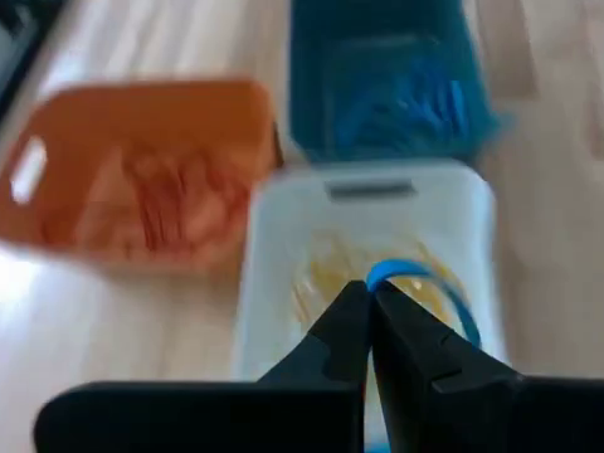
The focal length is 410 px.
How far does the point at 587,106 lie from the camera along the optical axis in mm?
320

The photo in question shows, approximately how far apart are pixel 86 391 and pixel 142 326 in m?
0.311

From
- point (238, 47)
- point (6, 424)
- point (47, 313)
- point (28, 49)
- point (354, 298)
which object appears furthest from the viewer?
point (28, 49)

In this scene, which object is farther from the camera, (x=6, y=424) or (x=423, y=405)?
(x=6, y=424)

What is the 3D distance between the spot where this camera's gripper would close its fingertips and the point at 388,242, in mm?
200

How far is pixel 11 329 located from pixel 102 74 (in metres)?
0.275

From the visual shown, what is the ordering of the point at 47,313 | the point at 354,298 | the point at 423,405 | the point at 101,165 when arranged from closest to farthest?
1. the point at 423,405
2. the point at 354,298
3. the point at 47,313
4. the point at 101,165

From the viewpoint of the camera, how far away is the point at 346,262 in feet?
0.993

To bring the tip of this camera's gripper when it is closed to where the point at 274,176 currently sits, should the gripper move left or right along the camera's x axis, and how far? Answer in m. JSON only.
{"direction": "left", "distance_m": 0.035}

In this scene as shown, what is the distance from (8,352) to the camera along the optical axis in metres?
0.336

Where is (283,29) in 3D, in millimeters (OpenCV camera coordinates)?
(-19, -210, 436)

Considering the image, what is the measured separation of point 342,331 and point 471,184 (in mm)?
195

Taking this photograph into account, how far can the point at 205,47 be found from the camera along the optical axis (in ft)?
1.470

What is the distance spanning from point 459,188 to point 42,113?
0.330 m

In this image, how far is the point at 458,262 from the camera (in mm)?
284

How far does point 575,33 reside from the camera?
353 mm

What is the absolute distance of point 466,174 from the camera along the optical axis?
9.24 inches

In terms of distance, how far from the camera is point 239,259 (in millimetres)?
305

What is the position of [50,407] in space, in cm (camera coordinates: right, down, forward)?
(-2.2, 1.6, 3.7)

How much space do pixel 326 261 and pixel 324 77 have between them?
18.8 cm

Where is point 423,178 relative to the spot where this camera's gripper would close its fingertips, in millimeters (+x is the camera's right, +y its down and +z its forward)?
(58, -50, 142)

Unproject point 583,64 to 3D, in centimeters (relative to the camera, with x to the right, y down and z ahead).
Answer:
(24.7, -14.2, 33.8)

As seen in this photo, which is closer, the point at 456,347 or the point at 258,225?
the point at 456,347

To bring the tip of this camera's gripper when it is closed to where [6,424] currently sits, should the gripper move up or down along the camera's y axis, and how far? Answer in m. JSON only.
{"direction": "down", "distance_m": 0.125}

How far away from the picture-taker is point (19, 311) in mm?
351

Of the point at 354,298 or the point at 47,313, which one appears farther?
the point at 47,313

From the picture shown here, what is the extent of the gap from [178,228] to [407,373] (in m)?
0.307
